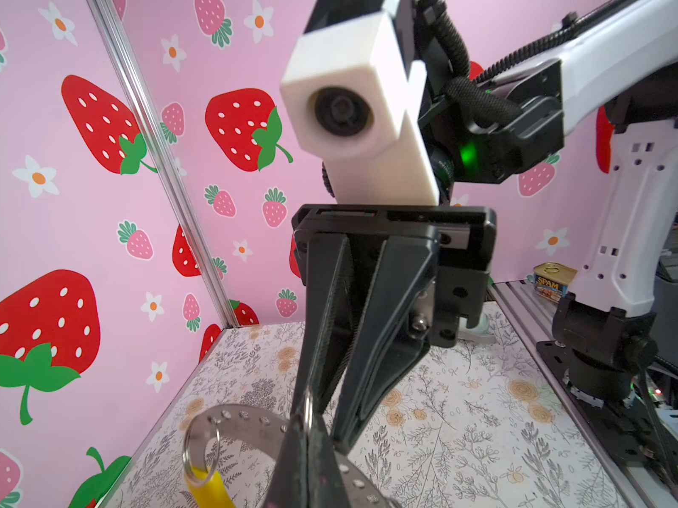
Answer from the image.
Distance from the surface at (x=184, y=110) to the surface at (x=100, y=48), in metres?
0.194 m
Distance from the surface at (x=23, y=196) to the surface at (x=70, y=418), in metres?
0.351 m
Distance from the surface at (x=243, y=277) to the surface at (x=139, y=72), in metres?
0.532 m
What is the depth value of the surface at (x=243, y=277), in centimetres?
81.4 cm
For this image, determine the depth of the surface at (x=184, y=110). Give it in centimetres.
65.7 cm
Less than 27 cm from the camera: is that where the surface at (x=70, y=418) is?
no
